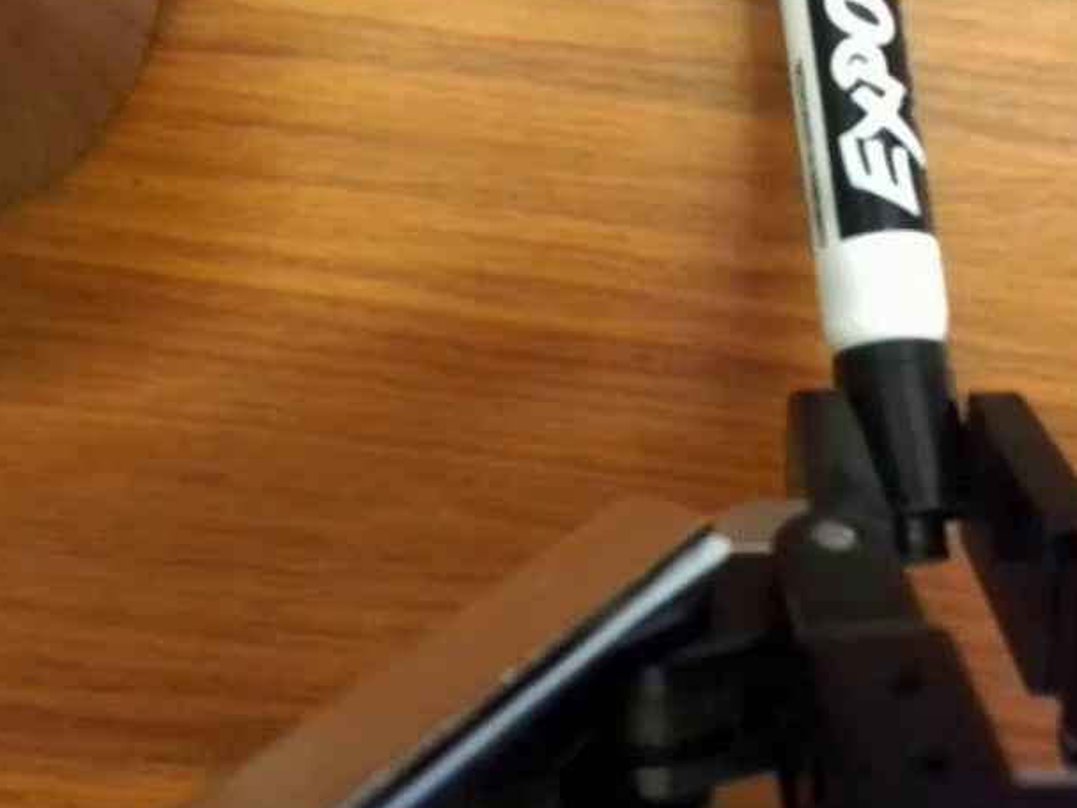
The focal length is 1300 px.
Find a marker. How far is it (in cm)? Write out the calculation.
Location: (879, 257)
Edge pixels: (801, 150), (919, 134)
Apparent size = √((919 − 801)² + (150 − 134)²) = 119 px
Actual size ≈ 1.6 cm
Distance = focal length × actual size / apparent size = 1300 × 1.6 / 119 = 17.5 cm
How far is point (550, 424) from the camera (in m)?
0.215
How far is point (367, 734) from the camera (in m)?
0.094
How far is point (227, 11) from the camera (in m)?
0.208
